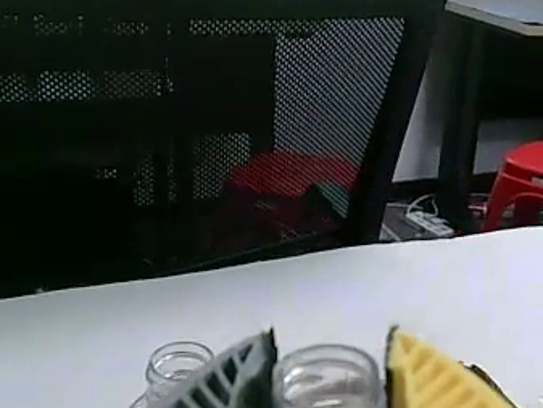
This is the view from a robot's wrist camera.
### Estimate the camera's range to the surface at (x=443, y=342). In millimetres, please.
353mm

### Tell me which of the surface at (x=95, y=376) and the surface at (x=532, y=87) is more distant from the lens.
the surface at (x=532, y=87)

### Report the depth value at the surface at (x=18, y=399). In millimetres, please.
317mm

